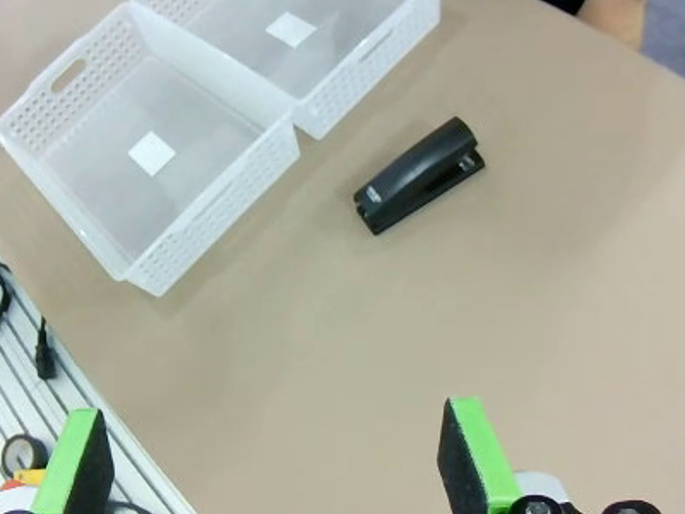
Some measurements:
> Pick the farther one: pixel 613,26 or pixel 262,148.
Pixel 613,26, by depth.
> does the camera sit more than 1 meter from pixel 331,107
No.
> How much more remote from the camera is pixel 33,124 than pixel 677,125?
That's about 0.107 meters.
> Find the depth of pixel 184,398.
Maybe 0.509 meters.
